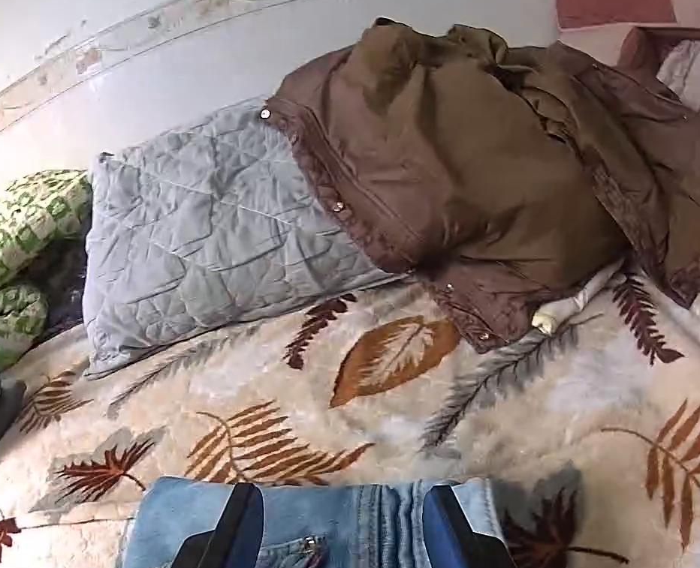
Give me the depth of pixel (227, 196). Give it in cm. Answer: 60.4 centimeters.
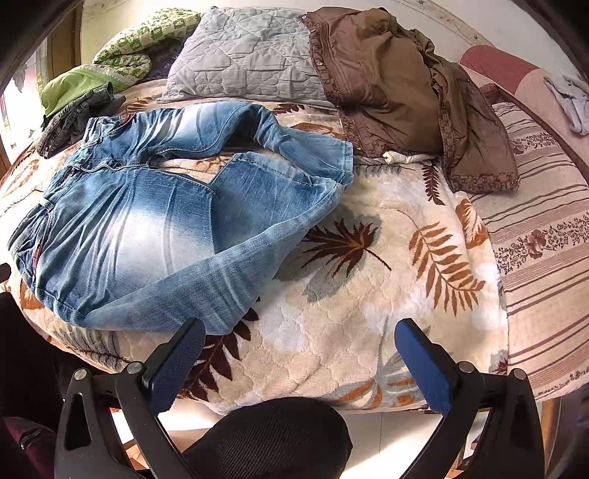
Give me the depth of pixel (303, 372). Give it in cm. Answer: 16.7 centimeters.
